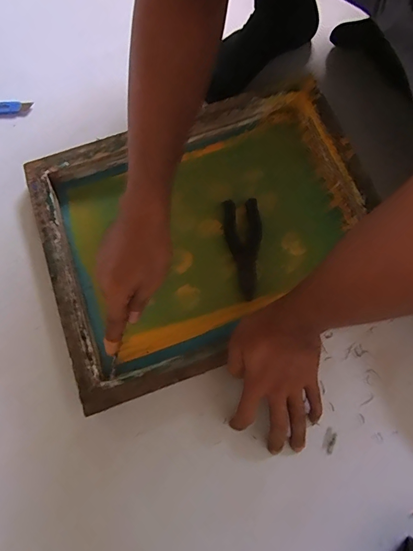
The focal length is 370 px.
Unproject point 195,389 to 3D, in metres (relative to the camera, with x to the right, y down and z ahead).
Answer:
(-0.017, 0.145, 0.485)

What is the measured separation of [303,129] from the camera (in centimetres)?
57.4

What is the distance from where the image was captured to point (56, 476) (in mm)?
455

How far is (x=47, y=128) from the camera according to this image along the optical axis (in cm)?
58.5

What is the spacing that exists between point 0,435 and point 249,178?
49.1 cm

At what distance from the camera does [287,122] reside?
0.570 metres

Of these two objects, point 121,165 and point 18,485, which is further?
point 121,165

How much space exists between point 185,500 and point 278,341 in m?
0.227

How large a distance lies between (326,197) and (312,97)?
0.158 metres

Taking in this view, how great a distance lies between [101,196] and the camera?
1.751ft

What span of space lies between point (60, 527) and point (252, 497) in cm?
22.9

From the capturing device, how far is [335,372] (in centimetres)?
50.7

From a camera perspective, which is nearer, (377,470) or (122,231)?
(122,231)

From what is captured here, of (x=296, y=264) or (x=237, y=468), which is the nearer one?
(x=237, y=468)

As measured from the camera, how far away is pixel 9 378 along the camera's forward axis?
0.478m

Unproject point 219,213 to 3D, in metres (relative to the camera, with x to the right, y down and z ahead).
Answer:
(0.018, -0.095, 0.547)

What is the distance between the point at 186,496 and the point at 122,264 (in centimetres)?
29.6

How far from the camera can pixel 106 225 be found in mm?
530

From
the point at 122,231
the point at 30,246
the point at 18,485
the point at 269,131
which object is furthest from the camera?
the point at 269,131

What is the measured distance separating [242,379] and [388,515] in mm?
232

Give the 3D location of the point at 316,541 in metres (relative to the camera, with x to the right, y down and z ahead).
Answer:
(0.123, 0.302, 0.456)

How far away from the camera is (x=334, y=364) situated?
0.509 meters

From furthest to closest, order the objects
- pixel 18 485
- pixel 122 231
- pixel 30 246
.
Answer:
pixel 30 246
pixel 18 485
pixel 122 231
